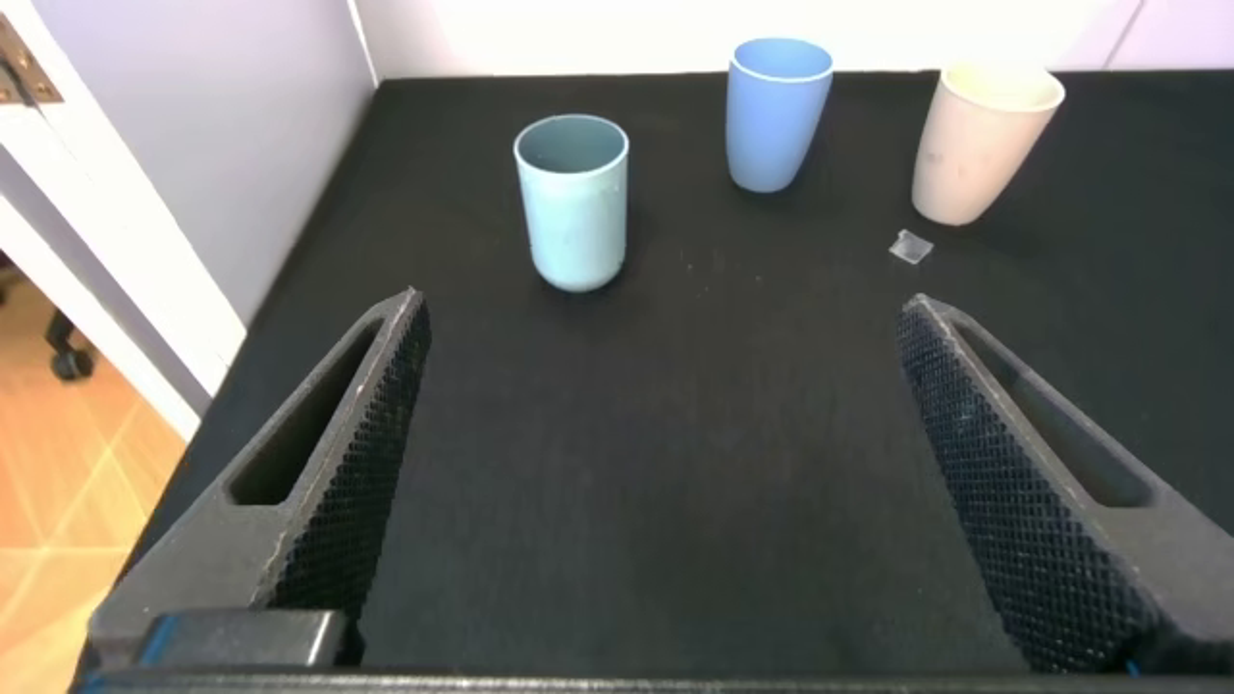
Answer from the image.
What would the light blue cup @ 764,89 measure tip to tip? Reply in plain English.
I'd put the light blue cup @ 764,89 at 114 mm.
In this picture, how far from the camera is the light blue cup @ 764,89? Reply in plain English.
442 mm, roughly.
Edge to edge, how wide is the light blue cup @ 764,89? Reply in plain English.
68 mm, roughly.
